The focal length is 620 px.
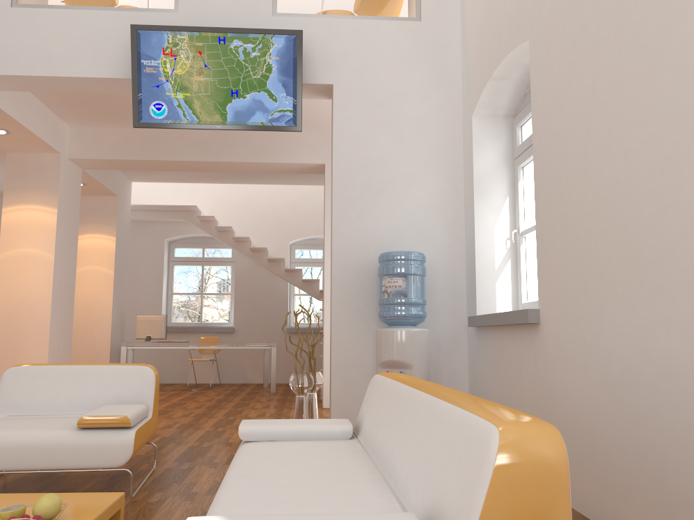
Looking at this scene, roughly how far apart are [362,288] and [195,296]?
899 centimetres

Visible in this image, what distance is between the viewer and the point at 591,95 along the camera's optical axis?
289cm

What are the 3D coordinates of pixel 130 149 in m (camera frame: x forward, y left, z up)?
(7.59, 2.67, 1.36)

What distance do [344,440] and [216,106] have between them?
10.8ft

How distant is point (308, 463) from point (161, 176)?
840cm

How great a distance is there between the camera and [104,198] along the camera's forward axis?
31.2 feet

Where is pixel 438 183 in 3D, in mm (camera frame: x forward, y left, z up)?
(5250, -781, 651)

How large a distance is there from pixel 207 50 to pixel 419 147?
193 cm

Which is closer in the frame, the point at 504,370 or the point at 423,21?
the point at 504,370

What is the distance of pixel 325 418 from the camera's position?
21.1ft

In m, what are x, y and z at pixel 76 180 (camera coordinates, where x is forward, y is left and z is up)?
(7.82, 3.44, 1.01)

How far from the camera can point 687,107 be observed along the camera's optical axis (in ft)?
7.08

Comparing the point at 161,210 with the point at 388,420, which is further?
the point at 161,210

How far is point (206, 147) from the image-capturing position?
25.1 ft

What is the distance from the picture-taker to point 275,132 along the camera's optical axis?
774 centimetres

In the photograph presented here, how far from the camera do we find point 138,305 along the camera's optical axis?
11.2 metres

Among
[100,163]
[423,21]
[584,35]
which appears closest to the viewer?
[584,35]

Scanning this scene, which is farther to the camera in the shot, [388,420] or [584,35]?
[584,35]

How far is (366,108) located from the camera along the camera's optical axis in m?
5.29

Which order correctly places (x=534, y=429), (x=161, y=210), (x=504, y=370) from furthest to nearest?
1. (x=161, y=210)
2. (x=504, y=370)
3. (x=534, y=429)

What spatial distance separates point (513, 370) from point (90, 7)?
4529 millimetres

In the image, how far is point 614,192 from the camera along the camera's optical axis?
2.66 m

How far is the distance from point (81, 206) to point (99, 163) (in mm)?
2003
